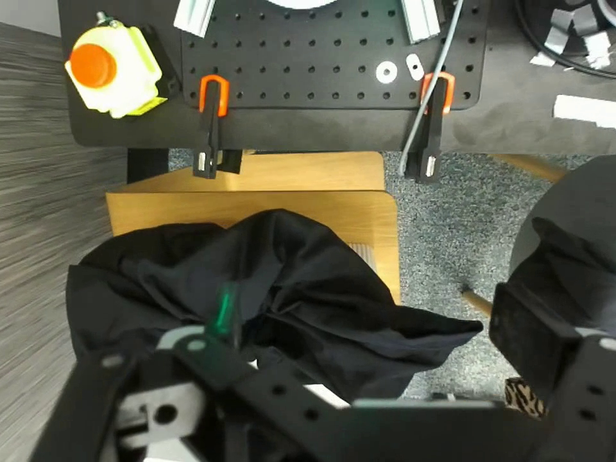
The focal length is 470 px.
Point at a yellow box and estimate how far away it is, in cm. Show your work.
Pixel: (126, 77)
Opposite edges: (75, 88), (149, 47)
Apparent span = √((149 − 75)² + (88 − 47)²) = 85 px
True span ≈ 8.5 cm
Depth = focal length × true span ÷ apparent span = 470 × 8.5 ÷ 85 = 47.0 cm
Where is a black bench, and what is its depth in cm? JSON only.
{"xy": [315, 132], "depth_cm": 49.7}
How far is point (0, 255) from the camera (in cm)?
75.5
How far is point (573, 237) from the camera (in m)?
0.559
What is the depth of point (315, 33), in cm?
46.3
